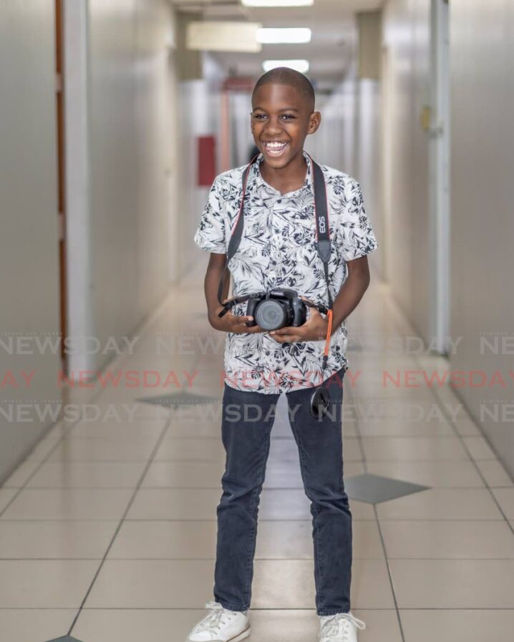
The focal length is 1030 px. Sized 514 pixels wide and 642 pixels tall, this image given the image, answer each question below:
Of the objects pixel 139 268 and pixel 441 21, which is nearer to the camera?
pixel 441 21

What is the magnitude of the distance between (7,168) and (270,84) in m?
1.97

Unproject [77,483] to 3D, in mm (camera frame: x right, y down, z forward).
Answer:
(-647, 586, 3702)

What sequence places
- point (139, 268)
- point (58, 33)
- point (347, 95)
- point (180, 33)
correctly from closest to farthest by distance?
point (58, 33), point (139, 268), point (180, 33), point (347, 95)

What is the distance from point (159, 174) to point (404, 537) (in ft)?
20.9

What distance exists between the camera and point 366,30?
1058cm

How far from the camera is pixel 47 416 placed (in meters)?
4.44

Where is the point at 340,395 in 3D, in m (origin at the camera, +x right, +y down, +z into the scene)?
(0.18, 0.16, 2.25)

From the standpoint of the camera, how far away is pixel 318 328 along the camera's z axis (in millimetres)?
2062

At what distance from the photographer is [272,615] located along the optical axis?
2.55 metres

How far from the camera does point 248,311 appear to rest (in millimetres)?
2049

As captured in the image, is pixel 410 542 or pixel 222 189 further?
pixel 410 542

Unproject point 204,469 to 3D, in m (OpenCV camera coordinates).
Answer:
(-0.20, 0.56, 3.86)

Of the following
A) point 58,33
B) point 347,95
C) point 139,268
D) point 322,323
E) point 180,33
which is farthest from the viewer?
point 347,95

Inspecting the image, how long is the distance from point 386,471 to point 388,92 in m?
6.49

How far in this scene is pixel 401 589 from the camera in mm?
2718

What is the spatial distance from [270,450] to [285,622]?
1.71 metres

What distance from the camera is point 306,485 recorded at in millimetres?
2260

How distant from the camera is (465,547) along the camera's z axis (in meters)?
3.01

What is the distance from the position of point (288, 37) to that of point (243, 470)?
10.2 meters

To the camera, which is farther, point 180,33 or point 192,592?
point 180,33

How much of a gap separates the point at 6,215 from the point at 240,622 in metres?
2.00

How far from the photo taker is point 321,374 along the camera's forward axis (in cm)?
220
